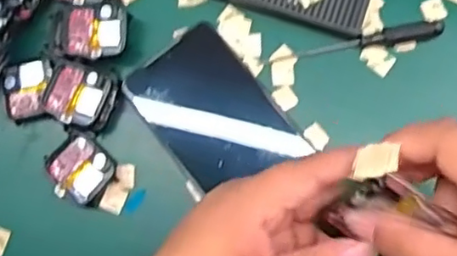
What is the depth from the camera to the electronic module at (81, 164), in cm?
40.1
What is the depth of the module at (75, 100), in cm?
41.0
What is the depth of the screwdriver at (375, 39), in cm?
42.3
